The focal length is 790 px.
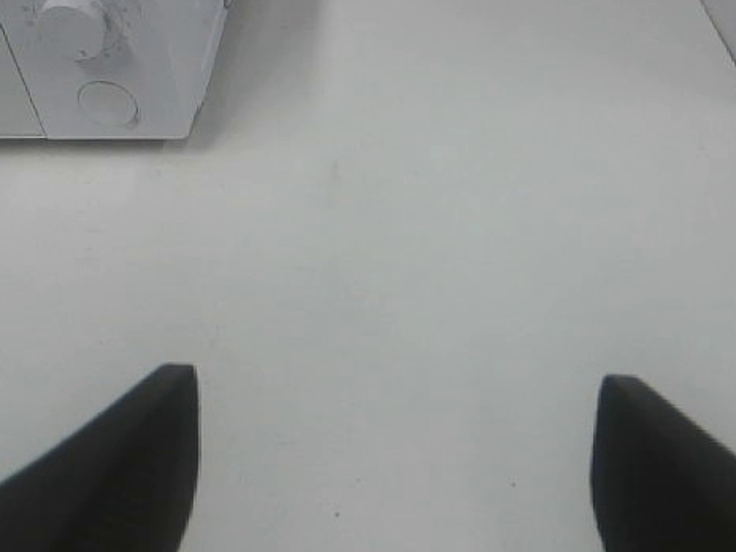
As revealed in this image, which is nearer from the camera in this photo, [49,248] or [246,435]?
[246,435]

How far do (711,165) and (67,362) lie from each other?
1.361 ft

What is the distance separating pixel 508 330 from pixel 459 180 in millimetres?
124

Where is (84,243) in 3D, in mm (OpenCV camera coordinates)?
(-170, -20, 489)

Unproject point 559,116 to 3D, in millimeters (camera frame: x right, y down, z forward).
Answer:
(137, -114, 557)

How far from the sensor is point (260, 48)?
0.620 m

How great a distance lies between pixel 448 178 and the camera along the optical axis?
51.8cm

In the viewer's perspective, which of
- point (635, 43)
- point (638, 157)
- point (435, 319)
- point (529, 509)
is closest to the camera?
point (529, 509)

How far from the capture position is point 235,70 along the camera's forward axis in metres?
0.600

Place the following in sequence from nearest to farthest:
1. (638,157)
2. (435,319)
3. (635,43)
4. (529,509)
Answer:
(529,509)
(435,319)
(638,157)
(635,43)

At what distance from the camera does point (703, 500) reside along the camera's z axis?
0.302ft

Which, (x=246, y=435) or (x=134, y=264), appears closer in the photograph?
(x=246, y=435)

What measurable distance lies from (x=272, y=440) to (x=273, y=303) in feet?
0.277

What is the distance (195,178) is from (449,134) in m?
0.175

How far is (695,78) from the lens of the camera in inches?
22.96

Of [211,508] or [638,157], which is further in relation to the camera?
[638,157]

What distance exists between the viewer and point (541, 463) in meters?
0.387

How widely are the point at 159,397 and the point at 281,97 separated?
1.642ft

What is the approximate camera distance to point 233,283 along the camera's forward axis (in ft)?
1.529

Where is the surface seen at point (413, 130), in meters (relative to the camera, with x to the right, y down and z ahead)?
(0.032, -0.102, 0.551)

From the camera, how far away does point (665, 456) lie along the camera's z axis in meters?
0.101

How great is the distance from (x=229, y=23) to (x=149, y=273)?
0.877ft

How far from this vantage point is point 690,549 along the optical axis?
0.312 feet
